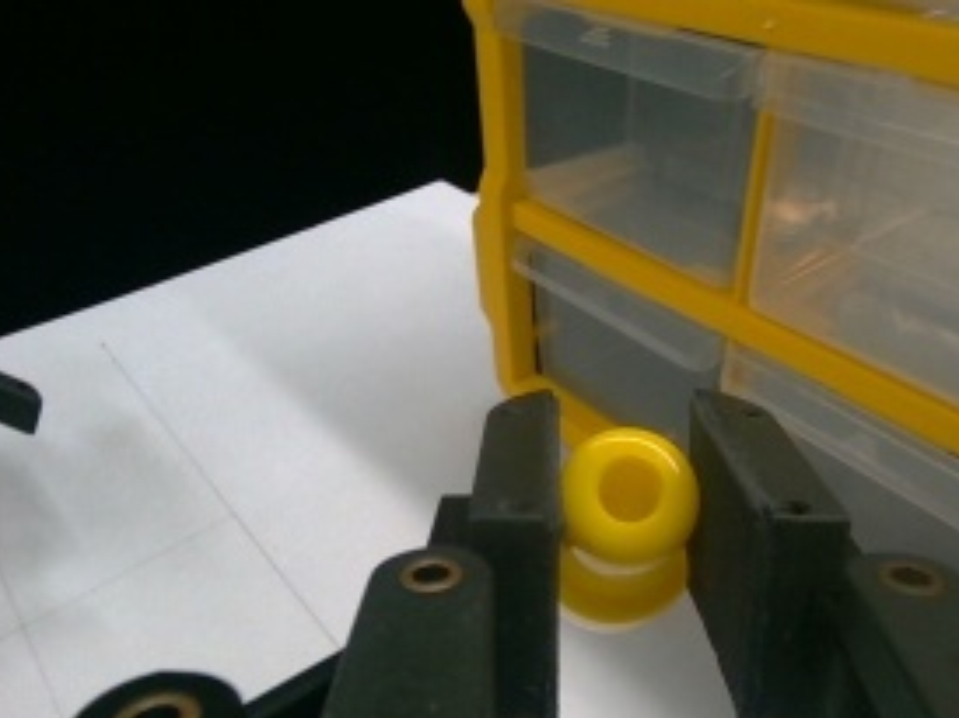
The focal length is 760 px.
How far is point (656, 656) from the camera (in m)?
0.29
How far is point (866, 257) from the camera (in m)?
0.22
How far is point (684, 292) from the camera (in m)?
0.27
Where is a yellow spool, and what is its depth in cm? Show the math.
Pixel: (631, 495)
Endpoints: (630, 429), (630, 625)
Span in the image = 625 - 429 = 196 px
Physical span ~ 2.6 cm
Distance from the camera = focal length * physical span / span in the image = 760 * 2.6 / 196 = 10.1 cm
